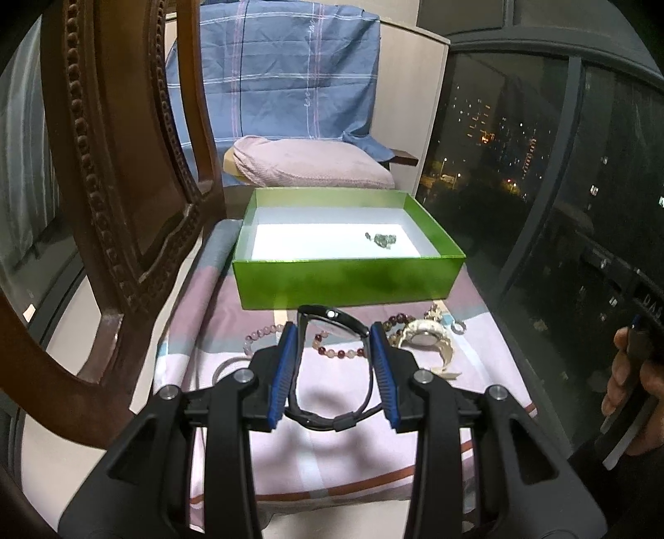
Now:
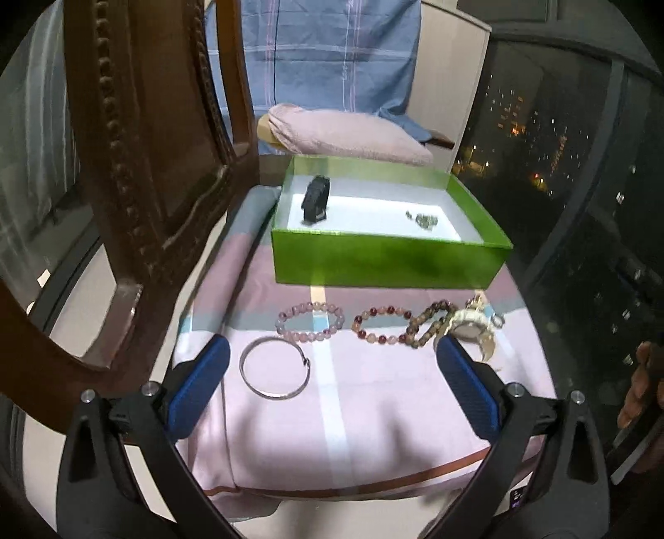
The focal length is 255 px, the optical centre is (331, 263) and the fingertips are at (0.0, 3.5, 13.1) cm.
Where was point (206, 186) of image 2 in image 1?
[174, 224]
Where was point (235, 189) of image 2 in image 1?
[202, 224]
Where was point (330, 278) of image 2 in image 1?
[292, 301]
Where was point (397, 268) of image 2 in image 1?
[356, 288]
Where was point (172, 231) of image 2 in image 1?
[146, 267]
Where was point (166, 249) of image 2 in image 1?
[142, 283]
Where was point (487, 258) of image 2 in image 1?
[445, 269]
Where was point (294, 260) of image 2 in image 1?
[257, 287]
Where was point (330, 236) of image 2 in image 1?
[289, 264]
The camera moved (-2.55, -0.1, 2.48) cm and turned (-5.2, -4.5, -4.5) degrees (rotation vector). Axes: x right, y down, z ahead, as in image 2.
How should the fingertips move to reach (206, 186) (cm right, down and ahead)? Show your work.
Match in image 1: (174, 224)
Lens distortion: too large to triangulate
Depth: about 22.1 cm
Right of the camera: about -12.4 cm
Down from the camera: about -7.5 cm
Offset = (right, down, depth) - fingertips = (-12.4, -7.5, 22.1) - (0.0, 3.5, 13.1) = (-12.4, -11.0, 9.0) cm
If I closed now, would that point be between the fingertips? no
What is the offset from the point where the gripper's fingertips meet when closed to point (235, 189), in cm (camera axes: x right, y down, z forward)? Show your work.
Match in image 1: (202, 224)
Lens distortion: too large to triangulate
Depth: about 28.9 cm
Right of the camera: about -11.9 cm
Down from the camera: about -9.0 cm
Offset = (right, down, depth) - fingertips = (-11.9, -9.0, 28.9) - (0.0, 3.5, 13.1) = (-11.9, -12.5, 15.8) cm
If I closed now, would that point be between the fingertips? no
